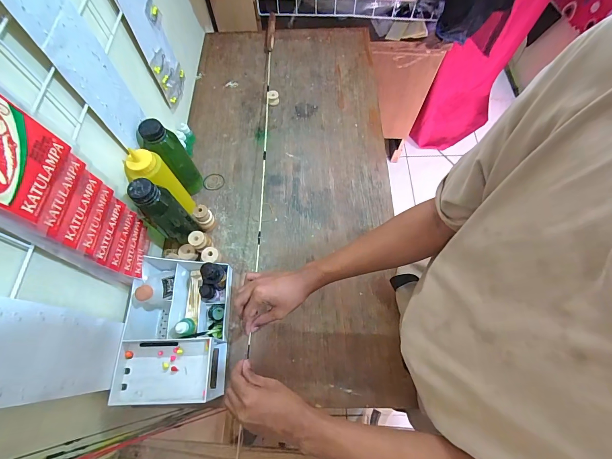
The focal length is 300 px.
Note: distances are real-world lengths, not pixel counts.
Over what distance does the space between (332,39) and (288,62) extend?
0.530ft

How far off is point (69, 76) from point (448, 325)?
1.796 feet

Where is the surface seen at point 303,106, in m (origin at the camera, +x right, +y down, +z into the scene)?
(-0.007, -0.323, 0.785)

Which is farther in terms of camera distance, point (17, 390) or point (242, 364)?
point (242, 364)

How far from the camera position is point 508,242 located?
25.2 cm

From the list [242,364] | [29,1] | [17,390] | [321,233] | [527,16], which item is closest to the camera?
[17,390]

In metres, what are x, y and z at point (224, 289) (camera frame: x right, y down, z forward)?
(-0.160, 0.117, 0.587)

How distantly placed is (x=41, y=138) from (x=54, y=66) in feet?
0.35

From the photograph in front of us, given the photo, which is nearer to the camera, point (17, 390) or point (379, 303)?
point (17, 390)

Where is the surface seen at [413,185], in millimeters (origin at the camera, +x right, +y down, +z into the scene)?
(576, -235, 1611)

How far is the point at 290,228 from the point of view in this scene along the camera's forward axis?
0.65m

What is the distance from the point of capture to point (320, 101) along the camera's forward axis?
0.80 meters

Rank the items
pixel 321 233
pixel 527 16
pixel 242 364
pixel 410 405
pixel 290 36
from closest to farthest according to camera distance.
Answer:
1. pixel 242 364
2. pixel 410 405
3. pixel 321 233
4. pixel 290 36
5. pixel 527 16

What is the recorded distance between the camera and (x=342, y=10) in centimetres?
96.6

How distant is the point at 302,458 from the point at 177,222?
434 mm

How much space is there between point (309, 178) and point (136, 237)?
37.8 cm

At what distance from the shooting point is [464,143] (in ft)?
5.33

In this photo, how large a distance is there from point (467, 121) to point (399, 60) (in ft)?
2.82

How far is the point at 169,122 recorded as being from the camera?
681 mm

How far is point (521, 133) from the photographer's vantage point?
9.65 inches

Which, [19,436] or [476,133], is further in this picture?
[476,133]

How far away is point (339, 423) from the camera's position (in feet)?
1.23

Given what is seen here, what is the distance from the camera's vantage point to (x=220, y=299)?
0.57 metres
